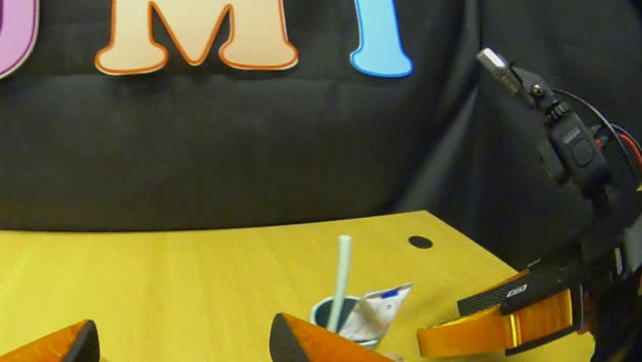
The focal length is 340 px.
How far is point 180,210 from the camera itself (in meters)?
0.574

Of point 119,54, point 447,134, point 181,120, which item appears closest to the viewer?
point 119,54

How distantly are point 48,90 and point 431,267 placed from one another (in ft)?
2.462

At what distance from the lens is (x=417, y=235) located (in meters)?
0.705

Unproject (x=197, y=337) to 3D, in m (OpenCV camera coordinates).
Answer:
(-0.134, 0.221, 0.346)

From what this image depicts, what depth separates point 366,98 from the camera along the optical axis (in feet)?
2.215

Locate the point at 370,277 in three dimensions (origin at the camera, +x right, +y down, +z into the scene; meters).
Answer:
(0.091, 0.175, 0.530)

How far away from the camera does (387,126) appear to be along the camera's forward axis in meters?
0.728

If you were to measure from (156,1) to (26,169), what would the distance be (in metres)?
0.400

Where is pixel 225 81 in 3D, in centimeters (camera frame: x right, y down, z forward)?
(-15.3, -19.4, 52.5)

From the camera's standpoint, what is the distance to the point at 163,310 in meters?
0.374

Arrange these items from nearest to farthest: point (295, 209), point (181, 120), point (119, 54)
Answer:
point (119, 54), point (181, 120), point (295, 209)

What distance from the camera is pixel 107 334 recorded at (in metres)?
0.299

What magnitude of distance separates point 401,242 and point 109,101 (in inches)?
24.49

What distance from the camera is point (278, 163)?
0.627 metres

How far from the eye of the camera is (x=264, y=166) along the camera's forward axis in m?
0.617

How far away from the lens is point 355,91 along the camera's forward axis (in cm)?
65.8

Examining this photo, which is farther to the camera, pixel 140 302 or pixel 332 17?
pixel 332 17

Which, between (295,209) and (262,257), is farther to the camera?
(295,209)

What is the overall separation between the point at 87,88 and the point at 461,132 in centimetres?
86.2

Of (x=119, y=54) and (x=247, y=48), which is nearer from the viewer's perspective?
(x=119, y=54)

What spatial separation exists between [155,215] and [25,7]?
1.608ft

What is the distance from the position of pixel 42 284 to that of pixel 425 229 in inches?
29.81
